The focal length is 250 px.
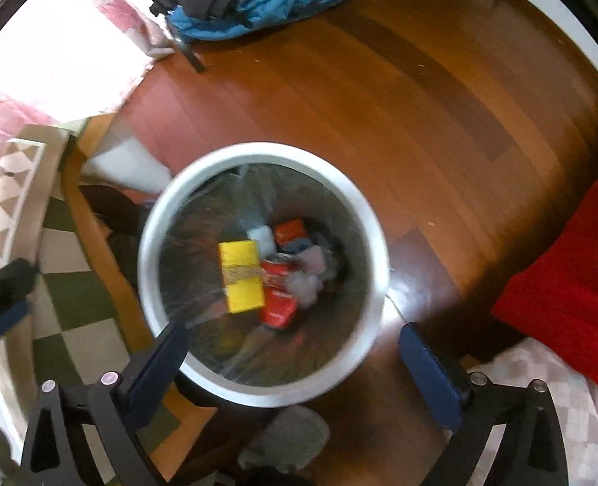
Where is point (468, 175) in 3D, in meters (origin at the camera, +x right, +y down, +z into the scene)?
(0.351, -0.141, 0.431)

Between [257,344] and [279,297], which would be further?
[279,297]

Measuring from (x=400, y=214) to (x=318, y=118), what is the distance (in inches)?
10.58

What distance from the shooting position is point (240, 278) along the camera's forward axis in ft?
1.20

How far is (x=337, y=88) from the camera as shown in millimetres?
509

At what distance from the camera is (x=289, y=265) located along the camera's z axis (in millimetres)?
385

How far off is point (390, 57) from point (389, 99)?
0.509ft

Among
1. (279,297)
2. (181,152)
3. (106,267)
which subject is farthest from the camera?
(181,152)

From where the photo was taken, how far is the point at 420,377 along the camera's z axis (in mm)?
81

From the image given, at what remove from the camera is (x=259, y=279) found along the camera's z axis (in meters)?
0.38

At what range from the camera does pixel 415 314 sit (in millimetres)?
433

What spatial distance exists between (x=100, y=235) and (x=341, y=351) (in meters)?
0.37

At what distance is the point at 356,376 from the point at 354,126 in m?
0.51

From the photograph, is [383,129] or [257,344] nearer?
[257,344]

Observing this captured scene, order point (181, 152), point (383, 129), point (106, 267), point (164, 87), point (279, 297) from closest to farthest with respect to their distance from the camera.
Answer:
point (106, 267) → point (279, 297) → point (383, 129) → point (181, 152) → point (164, 87)

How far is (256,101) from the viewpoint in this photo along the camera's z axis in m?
0.55

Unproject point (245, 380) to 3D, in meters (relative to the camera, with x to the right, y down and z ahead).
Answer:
(-0.054, 0.141, 0.230)

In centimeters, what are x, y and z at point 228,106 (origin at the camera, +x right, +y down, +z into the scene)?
(-17.5, -34.7, 56.6)

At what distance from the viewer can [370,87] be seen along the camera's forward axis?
493mm

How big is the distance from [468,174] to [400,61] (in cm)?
33.0

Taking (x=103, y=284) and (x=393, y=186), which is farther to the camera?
(x=393, y=186)

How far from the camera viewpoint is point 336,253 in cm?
40.3

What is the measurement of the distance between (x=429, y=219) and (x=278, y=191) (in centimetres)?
30.7
